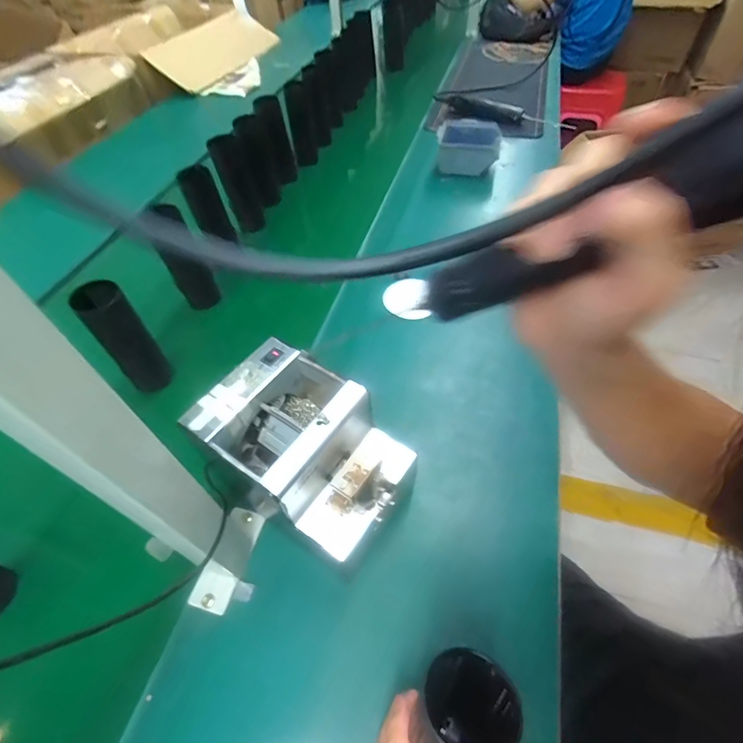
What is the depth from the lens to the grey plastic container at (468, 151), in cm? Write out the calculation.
Opposite edges: (437, 148), (500, 147)
Physical size parallel to the image plane ≈ 15.0 cm
Apparent size = √((500 − 437)² + (148 − 147)²) = 63 px
Focal length ≈ 410 px
Depth = focal length × physical size ÷ apparent size = 410 × 15.0 ÷ 63 = 97.6 cm
